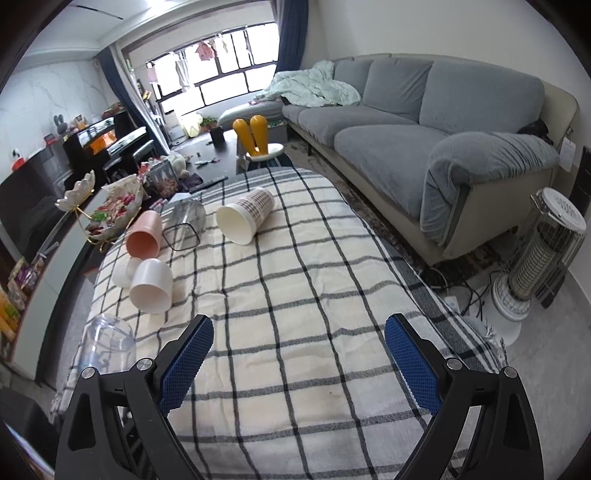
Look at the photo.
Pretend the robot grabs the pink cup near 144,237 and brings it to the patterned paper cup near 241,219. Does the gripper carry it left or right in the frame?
right
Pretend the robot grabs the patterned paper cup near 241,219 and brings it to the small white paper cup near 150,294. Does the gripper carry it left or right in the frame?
left
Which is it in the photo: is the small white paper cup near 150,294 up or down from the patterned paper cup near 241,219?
down
